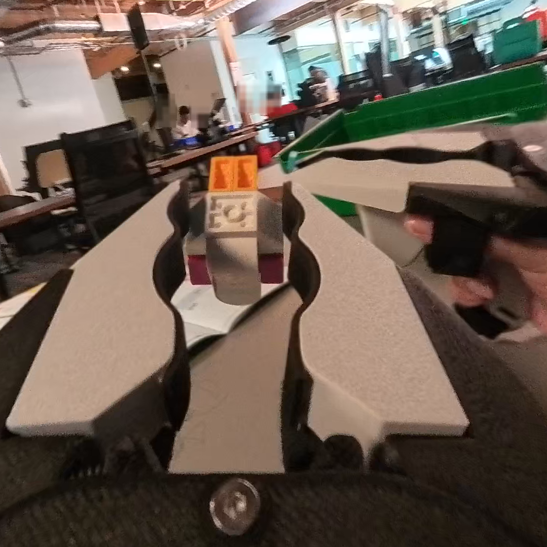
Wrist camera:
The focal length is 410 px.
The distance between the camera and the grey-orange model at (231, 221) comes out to 4.9 inches.
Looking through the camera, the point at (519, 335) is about 10.0 inches away.
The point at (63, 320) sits 3.1 inches from the camera.
